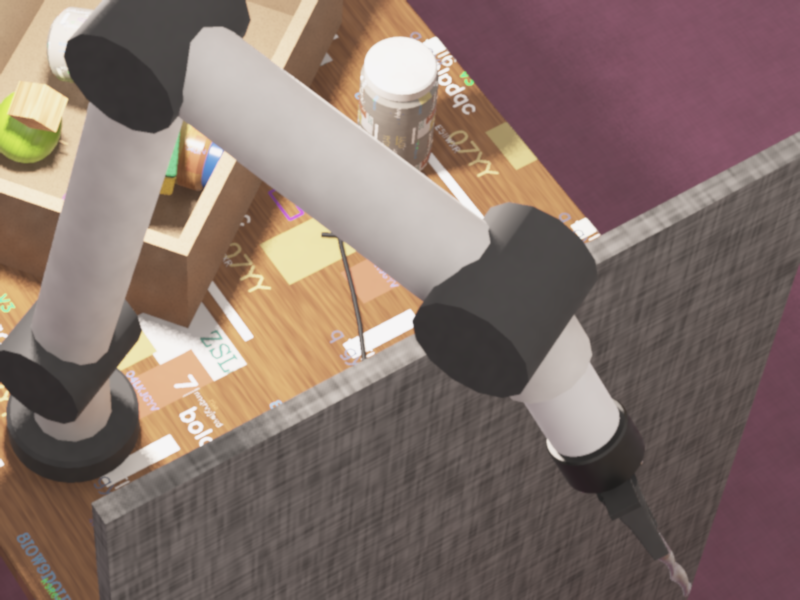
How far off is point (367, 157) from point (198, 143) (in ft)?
2.344

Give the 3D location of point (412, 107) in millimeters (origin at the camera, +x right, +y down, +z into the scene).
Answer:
(12, -180, 2411)

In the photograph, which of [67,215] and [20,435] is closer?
[67,215]

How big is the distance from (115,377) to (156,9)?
0.646 meters

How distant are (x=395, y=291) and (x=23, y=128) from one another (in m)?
0.384

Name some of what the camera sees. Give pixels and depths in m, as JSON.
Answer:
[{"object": "block", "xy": [37, 106], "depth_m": 2.392}]

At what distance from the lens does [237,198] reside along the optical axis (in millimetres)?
2420

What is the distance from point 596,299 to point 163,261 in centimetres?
48.0

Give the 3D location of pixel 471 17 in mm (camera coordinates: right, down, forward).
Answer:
(95, -376, 3424)

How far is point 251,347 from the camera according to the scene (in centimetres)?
239.3

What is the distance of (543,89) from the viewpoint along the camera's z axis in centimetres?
336.4

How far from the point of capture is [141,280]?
2362 mm

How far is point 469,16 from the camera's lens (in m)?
3.425

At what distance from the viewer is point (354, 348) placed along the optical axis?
94.44 inches

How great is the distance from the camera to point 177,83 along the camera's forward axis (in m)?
1.744

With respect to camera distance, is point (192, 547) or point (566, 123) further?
point (566, 123)

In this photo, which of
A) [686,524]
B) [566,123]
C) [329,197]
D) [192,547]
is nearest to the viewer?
[329,197]

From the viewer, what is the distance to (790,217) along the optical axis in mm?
2115
